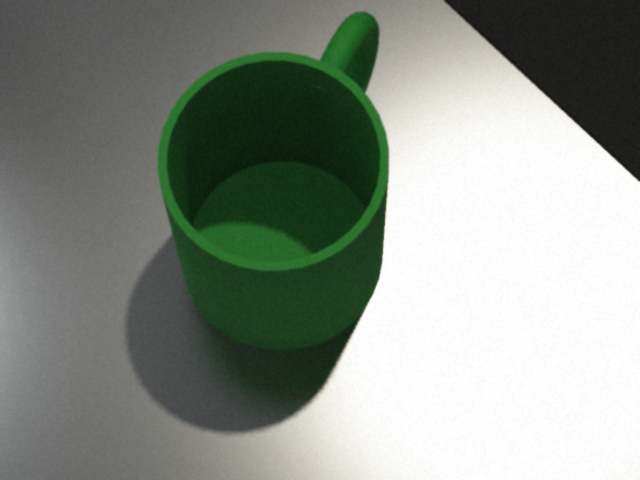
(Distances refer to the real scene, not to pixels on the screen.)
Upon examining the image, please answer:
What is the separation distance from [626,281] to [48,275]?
0.210 metres

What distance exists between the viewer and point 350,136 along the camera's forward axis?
2.247 feet

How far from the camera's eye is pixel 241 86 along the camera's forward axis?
66.4cm

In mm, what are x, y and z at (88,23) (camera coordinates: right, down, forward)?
(-88, -82, 762)

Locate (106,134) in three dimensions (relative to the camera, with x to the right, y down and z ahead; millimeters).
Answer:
(-79, -39, 748)

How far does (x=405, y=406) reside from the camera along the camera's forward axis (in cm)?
71.6

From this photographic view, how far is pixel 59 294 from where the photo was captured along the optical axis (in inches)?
28.74

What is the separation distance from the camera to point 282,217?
734 millimetres

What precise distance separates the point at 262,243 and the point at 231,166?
3.0 cm

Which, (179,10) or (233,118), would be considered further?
(179,10)

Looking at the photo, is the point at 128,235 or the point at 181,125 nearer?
the point at 181,125

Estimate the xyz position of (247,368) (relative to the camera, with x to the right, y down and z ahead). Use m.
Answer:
(-0.026, 0.046, 0.721)

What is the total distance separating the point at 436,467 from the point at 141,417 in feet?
0.348

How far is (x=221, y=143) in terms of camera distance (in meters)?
0.703

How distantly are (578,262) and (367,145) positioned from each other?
107 mm

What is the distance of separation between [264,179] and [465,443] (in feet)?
0.398

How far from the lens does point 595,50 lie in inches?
56.25

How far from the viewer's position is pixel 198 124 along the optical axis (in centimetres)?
67.0

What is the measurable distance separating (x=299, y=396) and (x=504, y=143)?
0.400 feet

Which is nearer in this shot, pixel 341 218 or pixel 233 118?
pixel 233 118

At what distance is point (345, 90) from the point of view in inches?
25.56
